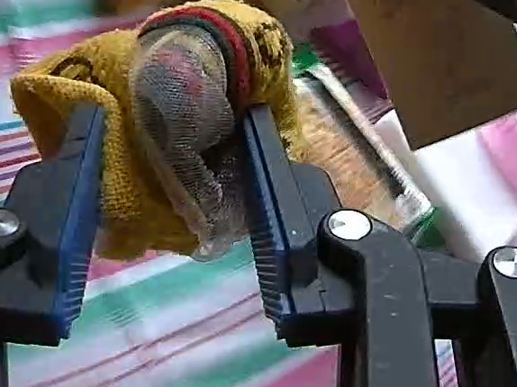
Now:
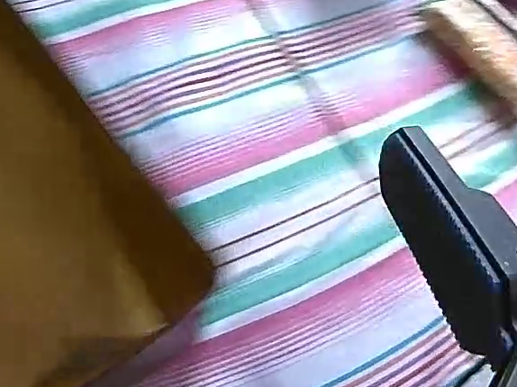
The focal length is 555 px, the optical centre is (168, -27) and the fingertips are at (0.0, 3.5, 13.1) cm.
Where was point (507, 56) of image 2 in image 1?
[354, 183]
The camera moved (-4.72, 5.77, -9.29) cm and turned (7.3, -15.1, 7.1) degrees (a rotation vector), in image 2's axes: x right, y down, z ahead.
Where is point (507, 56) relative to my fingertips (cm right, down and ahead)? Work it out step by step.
Same point in image 1: (354, 183)
Lens distortion: noticeable, but triangulation still works here
Corrected for the turn = (354, 183) rotated by (-7.3, 15.1, -7.1) degrees = (593, 268)
Shift in y = 268 − 56 = 212 px
Pixels from centre = 268 − (-27) = 295 px
Depth = (focal length × move down − pixels from centre × move ahead) / shift = (555 × 5.77 − 295 × (-9.29)) / 212 = (3202.35 − (-2740.55)) / 212 = 5942.9 / 212 = 28.0 cm
Right of the camera ≈ 20.0 cm
Down from the camera ≈ 4.9 cm
From the fingertips = (right, down, depth) − fingertips = (20.0, 4.9, 28.0) − (0.0, 3.5, 13.1) = (20.0, 1.4, 14.9) cm
Between the fingers? no
